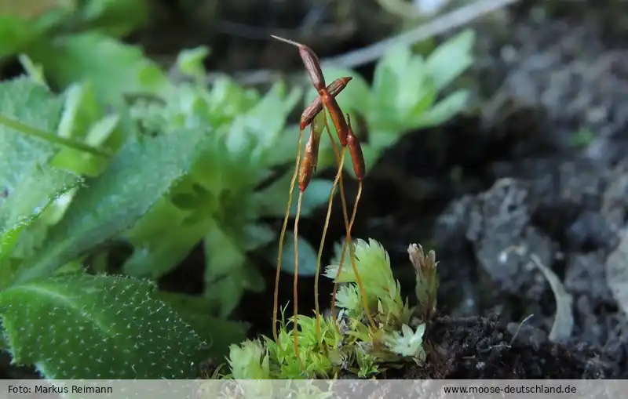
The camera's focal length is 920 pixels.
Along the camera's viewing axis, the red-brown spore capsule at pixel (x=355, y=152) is 3.8 centimeters out.
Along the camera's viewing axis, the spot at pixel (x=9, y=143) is 4.9 centimeters out.
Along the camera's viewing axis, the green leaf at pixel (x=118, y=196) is 4.9 centimeters out.
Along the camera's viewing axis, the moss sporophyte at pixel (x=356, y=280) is 4.1 centimeters out.
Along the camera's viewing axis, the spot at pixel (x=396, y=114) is 6.1 centimeters out.
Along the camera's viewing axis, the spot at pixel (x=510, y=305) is 5.3 centimeters out.
